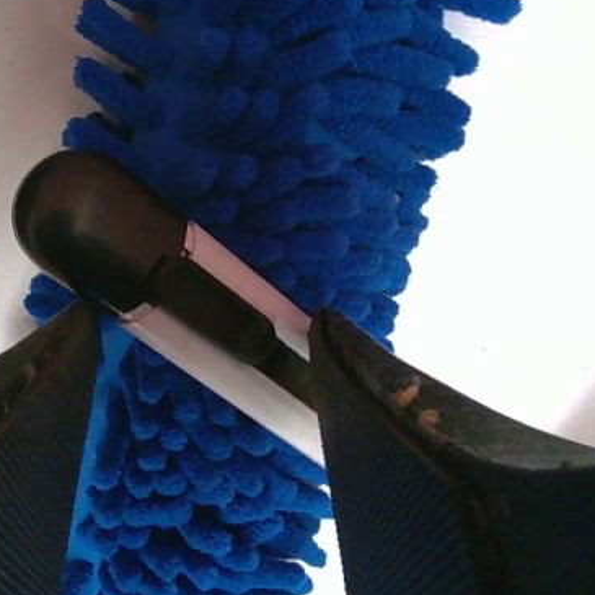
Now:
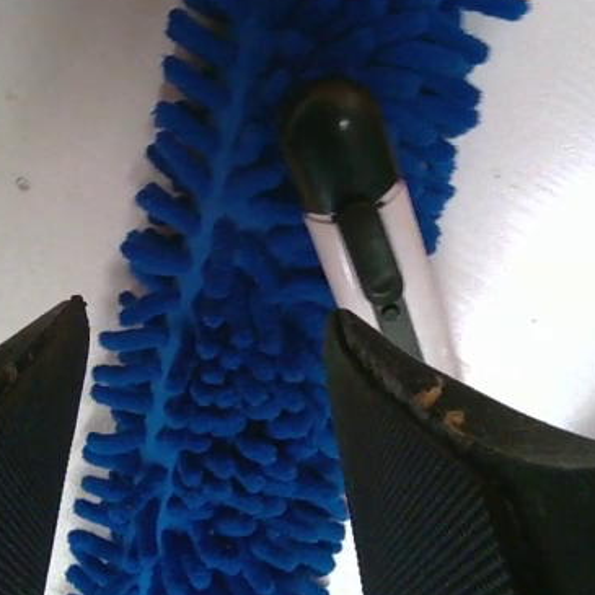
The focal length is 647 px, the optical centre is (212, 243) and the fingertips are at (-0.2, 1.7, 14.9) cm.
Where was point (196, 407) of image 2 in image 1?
[132, 499]
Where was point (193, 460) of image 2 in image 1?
[129, 562]
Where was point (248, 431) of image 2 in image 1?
[196, 520]
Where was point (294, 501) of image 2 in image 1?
[254, 590]
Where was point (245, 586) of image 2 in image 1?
out of view
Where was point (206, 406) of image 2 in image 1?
[144, 498]
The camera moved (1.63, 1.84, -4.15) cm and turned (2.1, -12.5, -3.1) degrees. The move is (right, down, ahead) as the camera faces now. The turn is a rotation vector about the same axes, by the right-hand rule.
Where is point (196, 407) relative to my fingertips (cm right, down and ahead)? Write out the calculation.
Match in image 1: (132, 499)
Lens distortion: small
Without the rotation = (132, 499) rotated by (-2.1, 12.5, 3.1) degrees = (259, 524)
Shift in y = 524 - 407 = 117 px
Pixels from centre = 524 - 243 = 281 px
Depth = (focal length * move down - pixels from centre * move ahead) / shift = (647 * 1.84 - 281 * (-4.15)) / 117 = (1190.48 - (-1166.15)) / 117 = 2356.63 / 117 = 20.1 cm
Right of the camera = (x - centre x) * depth / focal length = (196 - 212) * 20.1 / 647 = -0.5 cm
Down from the camera = (y - centre y) * depth / focal length = (407 - 243) * 20.1 / 647 = 5.1 cm
Offset = (right, down, depth) - fingertips = (-0.5, 5.1, 20.1) - (-0.2, 1.7, 14.9) = (-0.3, 3.4, 5.2) cm
Between the fingers? no
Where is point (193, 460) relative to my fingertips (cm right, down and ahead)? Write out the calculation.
Match in image 1: (129, 562)
Lens distortion: small
Without the rotation = (129, 562) rotated by (-2.1, 12.5, 3.1) degrees = (252, 588)
Shift in y = 588 - 460 = 128 px
Pixels from centre = 588 - 243 = 345 px
Depth = (focal length * move down - pixels from centre * move ahead) / shift = (647 * 1.84 - 345 * (-4.15)) / 128 = (1190.48 - (-1431.75)) / 128 = 2622.23 / 128 = 20.5 cm
Right of the camera = (x - centre x) * depth / focal length = (193 - 212) * 20.5 / 647 = -0.6 cm
Down from the camera = (y - centre y) * depth / focal length = (460 - 243) * 20.5 / 647 = 6.9 cm
Offset = (right, down, depth) - fingertips = (-0.6, 6.9, 20.5) - (-0.2, 1.7, 14.9) = (-0.4, 5.2, 5.6) cm
Between the fingers? no
